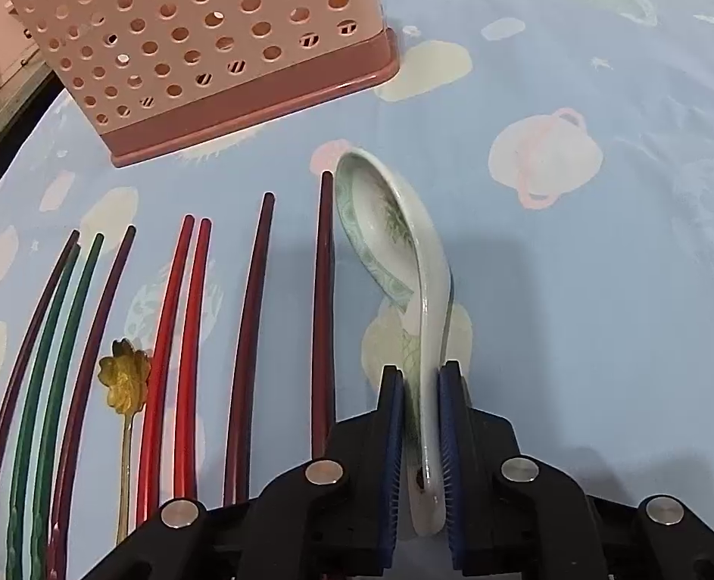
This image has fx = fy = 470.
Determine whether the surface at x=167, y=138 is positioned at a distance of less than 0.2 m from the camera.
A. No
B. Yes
A
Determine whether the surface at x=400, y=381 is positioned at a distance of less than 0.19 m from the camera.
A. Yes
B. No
A
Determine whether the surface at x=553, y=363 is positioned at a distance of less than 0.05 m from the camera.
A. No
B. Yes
A
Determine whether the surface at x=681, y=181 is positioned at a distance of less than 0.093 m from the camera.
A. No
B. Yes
A
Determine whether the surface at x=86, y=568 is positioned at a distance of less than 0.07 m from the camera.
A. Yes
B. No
B
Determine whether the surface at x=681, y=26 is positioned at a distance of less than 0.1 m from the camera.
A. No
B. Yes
A
